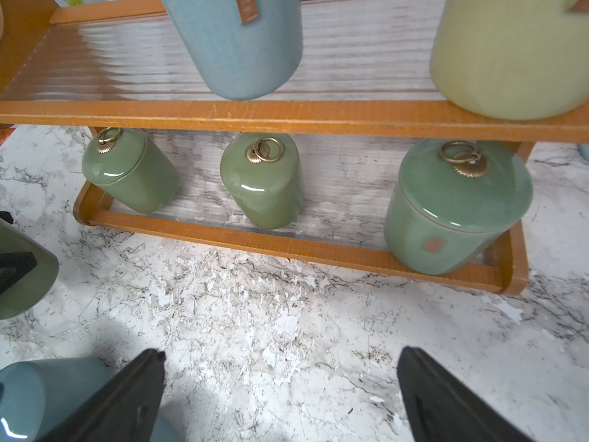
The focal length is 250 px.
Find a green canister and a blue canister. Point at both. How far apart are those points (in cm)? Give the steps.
Green canister: pixel (463, 188), depth ≈ 16.2 cm
Blue canister: pixel (247, 58), depth ≈ 14.3 cm
Offset across the image ≈ 15.3 cm
Depth offset = 16.2 - 14.3 = 1.9 cm
Total distance = sqrt(offset across the image^2 + depth offset^2) = sqrt(15.3^2 + 1.9^2) = 15.4 cm
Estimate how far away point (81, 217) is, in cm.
32.4
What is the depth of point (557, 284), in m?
0.23
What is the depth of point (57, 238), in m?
0.36
